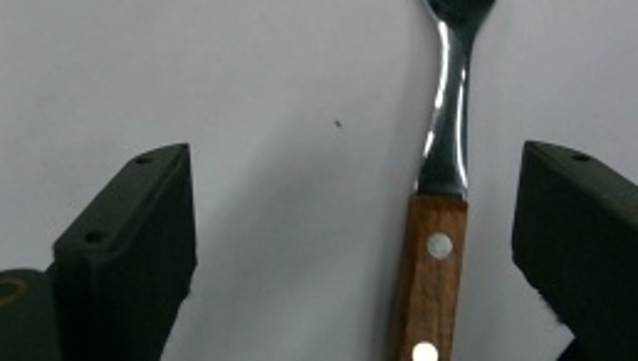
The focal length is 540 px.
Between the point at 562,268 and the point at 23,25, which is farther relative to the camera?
the point at 23,25

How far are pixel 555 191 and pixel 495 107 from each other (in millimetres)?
55

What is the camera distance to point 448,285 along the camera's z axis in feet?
0.443

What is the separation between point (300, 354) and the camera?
0.145 metres

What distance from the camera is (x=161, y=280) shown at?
82 millimetres

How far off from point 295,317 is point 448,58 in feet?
0.256

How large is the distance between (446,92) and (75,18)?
3.80 inches

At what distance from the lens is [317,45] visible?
0.135m

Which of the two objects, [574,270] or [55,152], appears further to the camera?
[55,152]

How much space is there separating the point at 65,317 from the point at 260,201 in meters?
0.075

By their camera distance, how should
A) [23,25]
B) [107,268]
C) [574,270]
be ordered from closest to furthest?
[107,268], [574,270], [23,25]

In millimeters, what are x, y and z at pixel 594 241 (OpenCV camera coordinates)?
(40, 9, 80)

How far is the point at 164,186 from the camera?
0.274 feet

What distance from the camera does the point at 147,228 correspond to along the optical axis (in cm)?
7.5

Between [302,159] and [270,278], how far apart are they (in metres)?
0.032

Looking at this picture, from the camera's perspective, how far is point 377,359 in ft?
0.479

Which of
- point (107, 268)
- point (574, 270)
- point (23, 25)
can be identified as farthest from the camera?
point (23, 25)

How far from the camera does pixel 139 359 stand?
0.072m

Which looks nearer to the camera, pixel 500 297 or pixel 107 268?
pixel 107 268

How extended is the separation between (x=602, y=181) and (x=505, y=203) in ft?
0.197

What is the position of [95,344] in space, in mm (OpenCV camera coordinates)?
(-28, 20, 67)

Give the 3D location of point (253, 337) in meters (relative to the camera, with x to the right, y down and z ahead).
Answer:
(-0.017, 0.041, 0.144)

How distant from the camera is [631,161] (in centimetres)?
14.2
